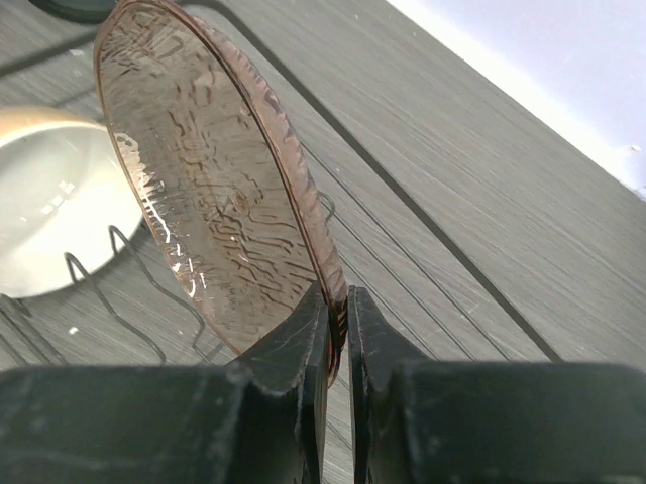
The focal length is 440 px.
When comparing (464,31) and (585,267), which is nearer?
(585,267)

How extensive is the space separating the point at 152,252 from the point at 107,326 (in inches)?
2.49

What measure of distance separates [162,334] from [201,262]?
155 mm

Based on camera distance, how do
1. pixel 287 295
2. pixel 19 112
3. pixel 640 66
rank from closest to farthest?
1. pixel 287 295
2. pixel 19 112
3. pixel 640 66

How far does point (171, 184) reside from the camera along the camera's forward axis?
18.8 centimetres

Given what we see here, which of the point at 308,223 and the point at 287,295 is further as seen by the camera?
the point at 287,295

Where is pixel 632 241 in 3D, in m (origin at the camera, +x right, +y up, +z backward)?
(0.409, 0.001, -0.550)

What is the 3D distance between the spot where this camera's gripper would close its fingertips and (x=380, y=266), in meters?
0.267

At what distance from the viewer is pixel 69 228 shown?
30.4 centimetres

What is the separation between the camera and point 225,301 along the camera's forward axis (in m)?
0.200

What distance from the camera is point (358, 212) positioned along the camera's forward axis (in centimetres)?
42.5

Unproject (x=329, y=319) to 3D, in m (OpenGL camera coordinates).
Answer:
(0.002, -0.019, -0.107)

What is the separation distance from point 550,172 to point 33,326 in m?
0.562

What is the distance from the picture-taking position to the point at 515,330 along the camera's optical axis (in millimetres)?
437

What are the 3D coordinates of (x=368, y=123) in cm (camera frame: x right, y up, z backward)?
(5.0, 12.8, -47.0)

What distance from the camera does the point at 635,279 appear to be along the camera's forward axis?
0.526 meters

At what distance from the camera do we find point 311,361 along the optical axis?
8.0 cm

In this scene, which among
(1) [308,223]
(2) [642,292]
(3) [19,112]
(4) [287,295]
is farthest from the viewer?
(2) [642,292]

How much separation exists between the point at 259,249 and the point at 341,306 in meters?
0.054

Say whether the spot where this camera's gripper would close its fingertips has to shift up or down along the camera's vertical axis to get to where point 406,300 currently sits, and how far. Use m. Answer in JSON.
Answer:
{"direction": "down", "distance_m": 0.038}

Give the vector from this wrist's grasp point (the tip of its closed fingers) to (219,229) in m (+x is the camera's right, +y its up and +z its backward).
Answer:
(-0.047, 0.023, -0.032)

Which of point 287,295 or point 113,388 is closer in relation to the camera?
point 113,388

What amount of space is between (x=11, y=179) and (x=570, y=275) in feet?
1.743

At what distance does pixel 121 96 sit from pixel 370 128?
0.328 m

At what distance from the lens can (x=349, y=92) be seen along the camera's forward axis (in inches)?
18.73

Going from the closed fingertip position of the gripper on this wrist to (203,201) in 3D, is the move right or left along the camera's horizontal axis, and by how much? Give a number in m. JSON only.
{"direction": "left", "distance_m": 0.053}

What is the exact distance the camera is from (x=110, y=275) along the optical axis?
0.333 metres
